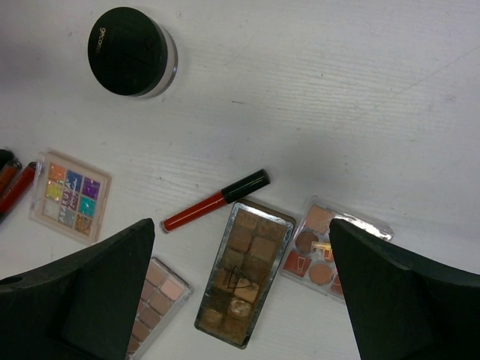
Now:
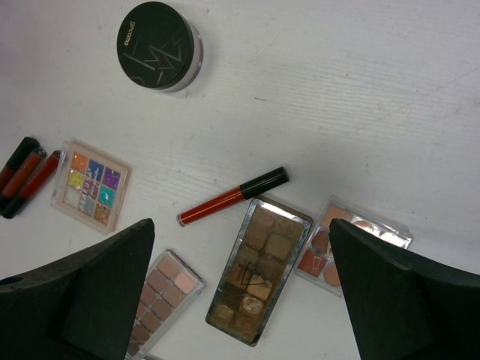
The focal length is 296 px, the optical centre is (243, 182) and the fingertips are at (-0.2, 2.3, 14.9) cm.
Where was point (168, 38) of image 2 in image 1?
[140, 44]
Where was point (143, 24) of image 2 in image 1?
[114, 30]
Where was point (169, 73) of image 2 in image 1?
[143, 79]
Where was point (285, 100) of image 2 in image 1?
[262, 103]
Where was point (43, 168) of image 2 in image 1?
[19, 180]
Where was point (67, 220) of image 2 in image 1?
[47, 232]
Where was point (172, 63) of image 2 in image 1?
[145, 69]
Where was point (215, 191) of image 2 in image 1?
[197, 196]
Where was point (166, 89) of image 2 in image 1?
[142, 96]
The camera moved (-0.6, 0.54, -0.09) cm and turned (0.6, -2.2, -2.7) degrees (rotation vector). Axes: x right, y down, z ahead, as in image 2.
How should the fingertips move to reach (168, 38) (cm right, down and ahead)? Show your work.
Same point in image 1: (140, 44)
Lens distortion: small
Corrected for the turn = (140, 44) rotated by (-0.6, 2.2, 2.7) degrees = (159, 45)
Disparity in x = 159 - 168 = -9 px, too small to triangulate
Depth ~ 21.7 cm
Right of the camera = (x - centre x) * depth / focal length = (168 - 243) * 21.7 / 296 = -5.5 cm
Down from the camera = (y - centre y) * depth / focal length = (38 - 182) * 21.7 / 296 = -10.6 cm
From the fingertips = (right, down, depth) - fingertips = (-5.5, -10.6, 21.7) - (-0.2, 2.3, 14.9) = (-5.3, -12.9, 6.8) cm
If I closed now, would that point be between the fingertips? no
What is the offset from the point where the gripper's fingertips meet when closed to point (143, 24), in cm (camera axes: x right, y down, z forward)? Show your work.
Same point in image 1: (114, 30)
Lens distortion: small
Corrected for the turn = (114, 30) rotated by (-0.6, 2.2, 2.7) degrees = (135, 31)
Disparity in x = 135 - 143 = -8 px, too small to triangulate
Depth ~ 22.0 cm
Right of the camera ~ -7.5 cm
Down from the camera ~ -11.9 cm
From the fingertips = (right, down, depth) - fingertips = (-7.5, -11.9, 22.0) - (-0.2, 2.3, 14.9) = (-7.3, -14.2, 7.1) cm
If I closed now, would that point be between the fingertips? no
